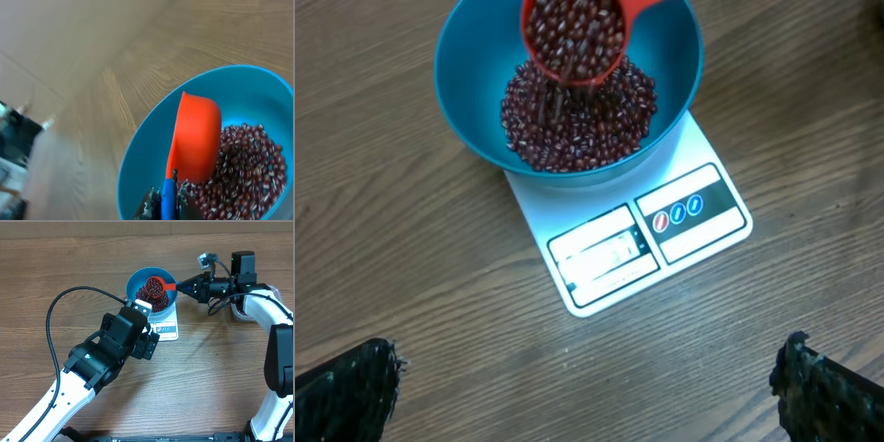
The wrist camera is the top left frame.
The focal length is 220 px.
Determine whether the gripper is lined up with the scoop located at x=196, y=137 to a tolerance of 30 millimetres. Return a boolean.
true
What is the distance between the camera and the scoop located at x=196, y=137? Answer in a sentence.
The scoop located at x=196, y=137 lies at roughly 140 millimetres from the camera.
